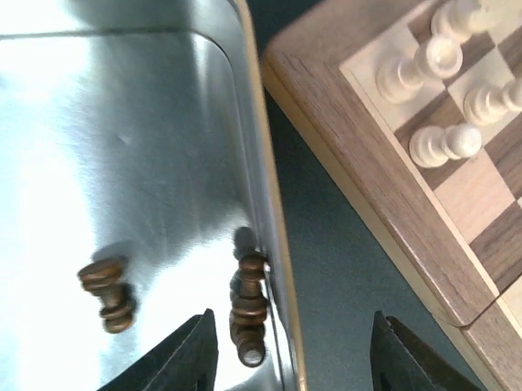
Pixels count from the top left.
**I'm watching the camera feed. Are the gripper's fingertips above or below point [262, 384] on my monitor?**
In the frame, the gripper's fingertips are above point [262, 384].

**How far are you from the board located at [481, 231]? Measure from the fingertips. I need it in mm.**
That's about 103 mm.

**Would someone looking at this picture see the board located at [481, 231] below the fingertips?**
No.

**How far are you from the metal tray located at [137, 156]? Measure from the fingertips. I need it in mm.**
That's about 94 mm.

